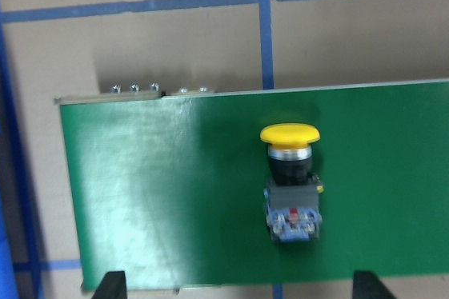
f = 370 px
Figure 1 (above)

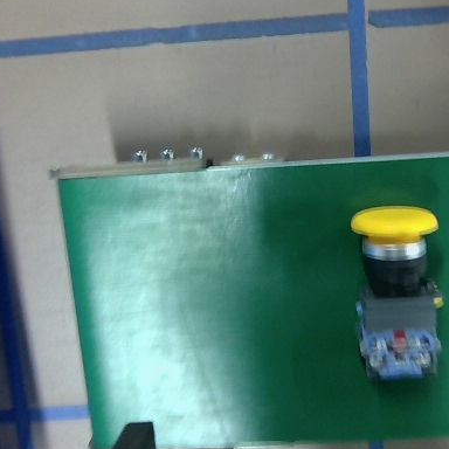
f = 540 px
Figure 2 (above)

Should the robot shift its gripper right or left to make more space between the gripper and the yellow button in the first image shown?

left

